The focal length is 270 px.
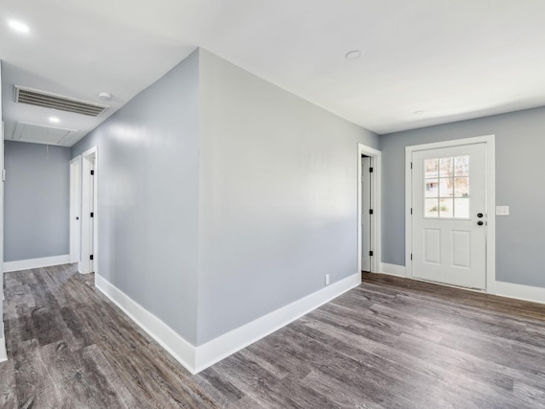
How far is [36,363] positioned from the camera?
210 cm

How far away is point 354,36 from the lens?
199 centimetres

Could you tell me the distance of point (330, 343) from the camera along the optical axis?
2.48 m

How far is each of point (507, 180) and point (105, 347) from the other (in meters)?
5.13

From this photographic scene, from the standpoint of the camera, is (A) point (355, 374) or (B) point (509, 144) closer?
(A) point (355, 374)

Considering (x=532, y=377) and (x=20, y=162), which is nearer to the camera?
(x=532, y=377)

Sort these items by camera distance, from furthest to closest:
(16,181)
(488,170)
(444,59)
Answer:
(16,181)
(488,170)
(444,59)

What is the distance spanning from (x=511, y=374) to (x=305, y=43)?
296cm

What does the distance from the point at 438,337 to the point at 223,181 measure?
2.52 meters

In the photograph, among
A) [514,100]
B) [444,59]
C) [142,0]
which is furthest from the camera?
[514,100]

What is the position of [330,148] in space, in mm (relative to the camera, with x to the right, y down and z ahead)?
(766, -736, 3559)

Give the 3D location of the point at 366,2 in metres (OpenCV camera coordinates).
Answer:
(0.57, -1.23, 1.64)

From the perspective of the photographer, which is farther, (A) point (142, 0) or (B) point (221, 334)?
(B) point (221, 334)

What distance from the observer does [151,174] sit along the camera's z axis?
2638 millimetres

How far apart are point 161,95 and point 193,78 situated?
1.91 ft

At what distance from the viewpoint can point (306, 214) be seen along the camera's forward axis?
315 cm

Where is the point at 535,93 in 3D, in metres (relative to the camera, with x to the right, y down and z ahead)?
(2.93, -1.24, 3.08)

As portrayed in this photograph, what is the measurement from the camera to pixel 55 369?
2.03 m

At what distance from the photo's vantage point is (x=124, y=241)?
3153 mm

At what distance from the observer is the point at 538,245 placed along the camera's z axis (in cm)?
352

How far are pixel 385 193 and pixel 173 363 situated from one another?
4.14m

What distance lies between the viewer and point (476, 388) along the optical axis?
1.92 meters

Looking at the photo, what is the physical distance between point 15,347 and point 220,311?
6.23 ft
